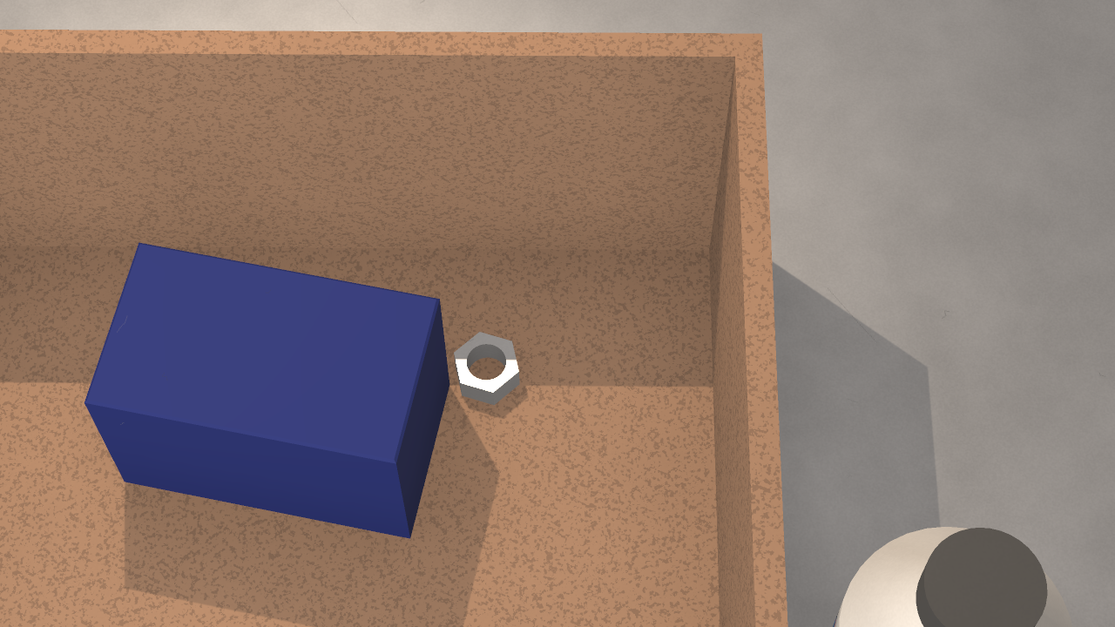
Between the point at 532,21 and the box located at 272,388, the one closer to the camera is the box located at 272,388.
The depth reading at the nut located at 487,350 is 674 millimetres.
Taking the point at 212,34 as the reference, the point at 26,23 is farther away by 146 millimetres.
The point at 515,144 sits 637 millimetres from the camera.
